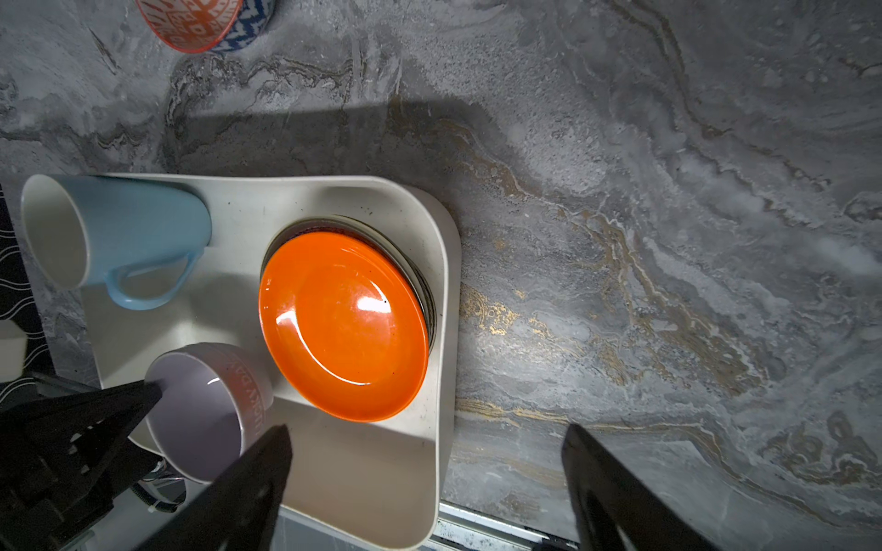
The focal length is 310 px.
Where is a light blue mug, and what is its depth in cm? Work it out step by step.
Pixel: (105, 228)
Edge pixels: (104, 282), (122, 178)
Span in the image = √((122 - 104)² + (282 - 178)²) = 106 px
Physical span ≈ 8.1 cm
Distance from the camera = focal length × physical span / span in the image = 310 × 8.1 / 106 = 23.7 cm
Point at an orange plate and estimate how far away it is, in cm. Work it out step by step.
Pixel: (341, 314)
Edge pixels: (299, 236), (389, 417)
Span in the image = √((389 - 299)² + (417 - 236)²) = 202 px
Physical span ≈ 14.9 cm
Distance from the camera = focal length × physical span / span in the image = 310 × 14.9 / 202 = 22.9 cm
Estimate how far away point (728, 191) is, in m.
0.184
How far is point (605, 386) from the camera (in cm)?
23.1
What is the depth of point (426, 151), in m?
0.239
